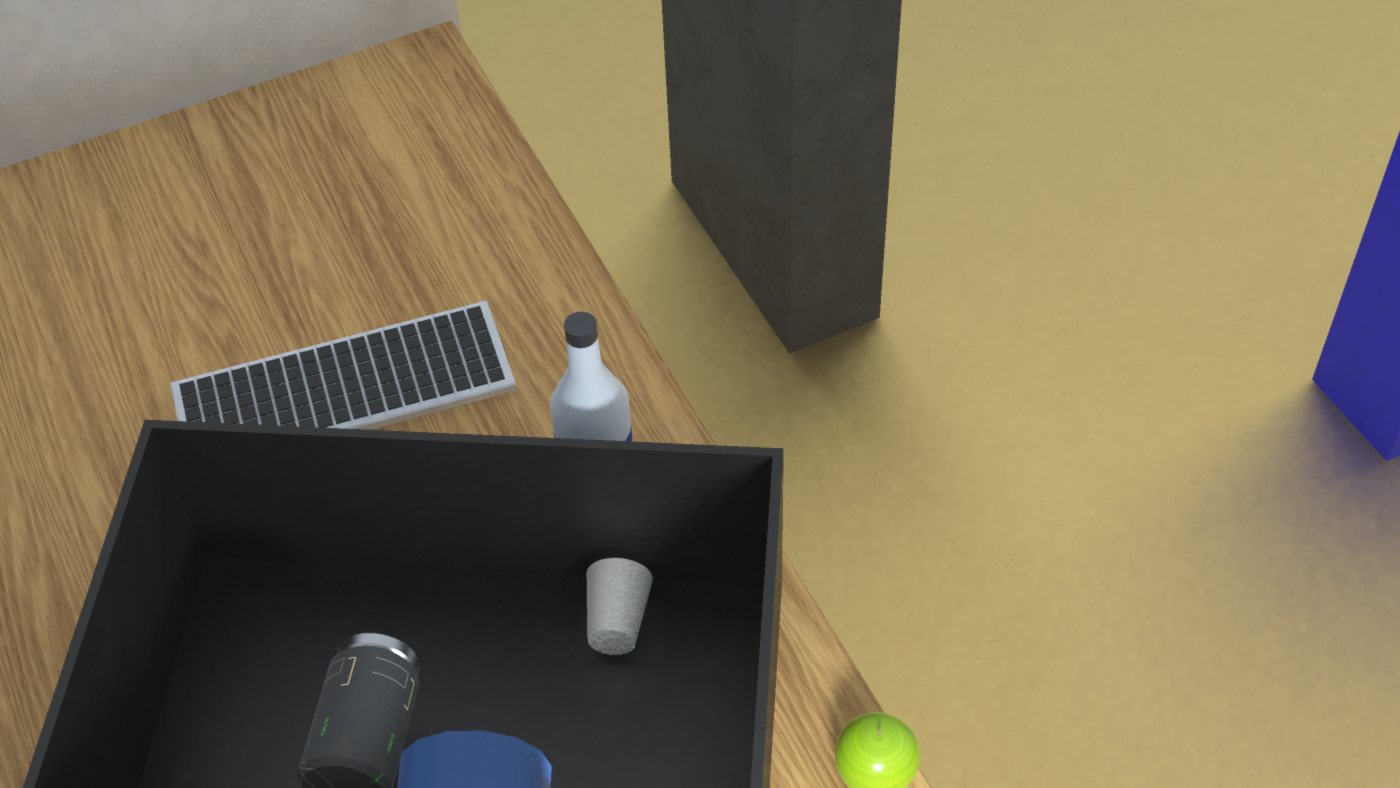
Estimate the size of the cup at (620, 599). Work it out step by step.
True span ≈ 9.2 cm
Opposite edges: (620, 558), (620, 653)
Span in the image = 653 - 558 = 95 px
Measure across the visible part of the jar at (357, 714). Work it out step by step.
True span ≈ 8.0 cm
Opposite edges: (318, 705), (407, 727)
Span in the image = √((407 - 318)² + (727 - 705)²) = 92 px
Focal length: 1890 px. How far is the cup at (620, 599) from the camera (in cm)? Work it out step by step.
Distance from the camera = focal length × true span / span in the image = 1890 × 9.2 / 95 = 183.0 cm
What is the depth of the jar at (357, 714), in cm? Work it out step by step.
Distance from the camera = focal length × true span / span in the image = 1890 × 8.0 / 92 = 164.3 cm
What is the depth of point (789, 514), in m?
2.897
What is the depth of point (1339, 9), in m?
3.594
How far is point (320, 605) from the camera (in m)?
1.900
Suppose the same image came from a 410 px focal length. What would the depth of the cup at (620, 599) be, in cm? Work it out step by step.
Distance from the camera = focal length × true span / span in the image = 410 × 9.2 / 95 = 39.7 cm
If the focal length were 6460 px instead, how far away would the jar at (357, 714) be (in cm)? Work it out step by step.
Distance from the camera = focal length × true span / span in the image = 6460 × 8.0 / 92 = 561.7 cm
